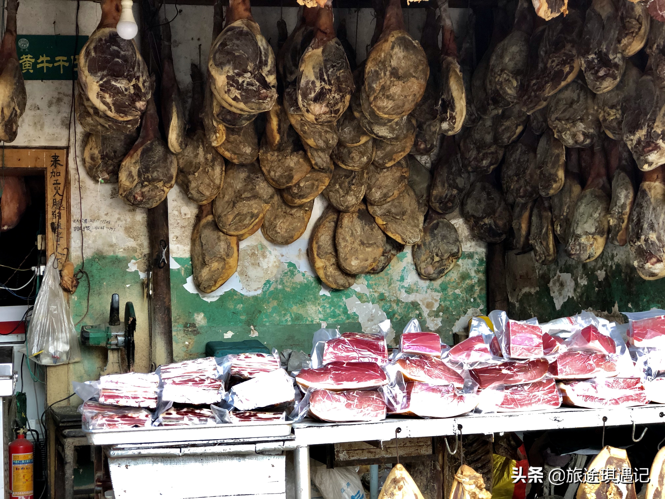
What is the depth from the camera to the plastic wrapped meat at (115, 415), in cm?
253.5
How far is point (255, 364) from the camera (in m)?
2.79
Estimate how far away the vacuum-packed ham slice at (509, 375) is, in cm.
288.7
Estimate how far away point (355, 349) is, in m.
2.92
